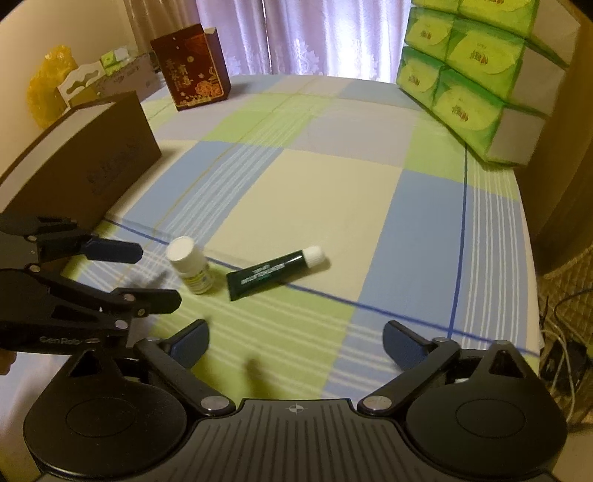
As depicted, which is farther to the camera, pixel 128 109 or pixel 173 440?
pixel 128 109

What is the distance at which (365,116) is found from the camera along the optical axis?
0.359m

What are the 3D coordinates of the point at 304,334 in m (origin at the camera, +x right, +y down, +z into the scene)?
(0.009, 0.059, 0.192)

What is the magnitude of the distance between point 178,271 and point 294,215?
0.119 m

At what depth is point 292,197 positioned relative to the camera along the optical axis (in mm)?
277

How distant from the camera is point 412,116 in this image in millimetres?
350

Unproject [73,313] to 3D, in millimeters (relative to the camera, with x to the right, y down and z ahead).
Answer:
(-133, 38, 127)

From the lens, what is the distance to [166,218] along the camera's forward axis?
0.285 meters

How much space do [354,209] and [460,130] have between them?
0.200 metres

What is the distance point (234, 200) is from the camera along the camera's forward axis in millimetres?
286

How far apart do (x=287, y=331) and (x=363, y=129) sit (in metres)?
0.282

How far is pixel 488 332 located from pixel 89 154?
0.448 m

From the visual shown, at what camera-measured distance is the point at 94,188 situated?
281 millimetres

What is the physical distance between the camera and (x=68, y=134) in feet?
1.219

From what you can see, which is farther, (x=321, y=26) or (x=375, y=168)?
(x=321, y=26)

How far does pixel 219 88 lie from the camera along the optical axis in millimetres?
437

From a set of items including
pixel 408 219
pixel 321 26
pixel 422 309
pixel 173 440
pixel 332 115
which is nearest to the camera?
pixel 173 440
